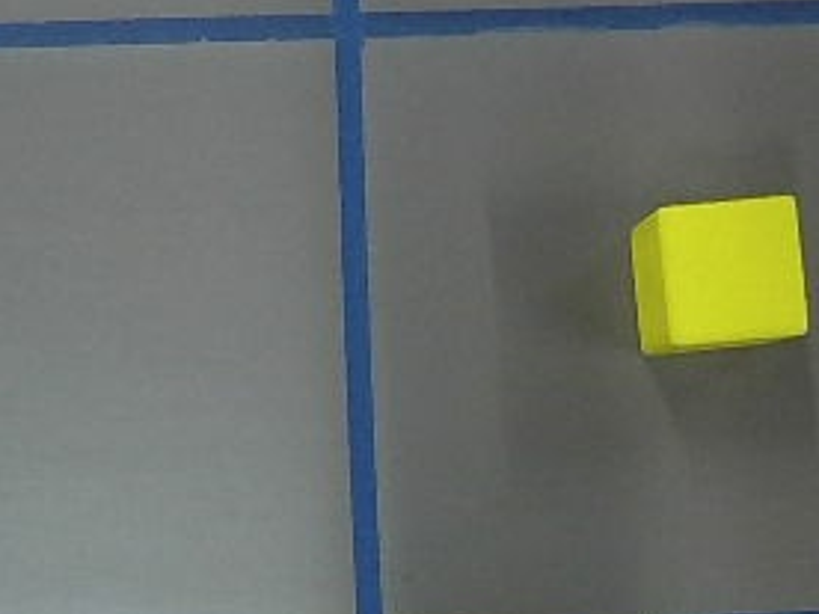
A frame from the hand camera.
the yellow cube at pixel 719,265 grip opening ... 0.057 m.
the yellow cube at pixel 719,265 camera range ... 0.482 m.
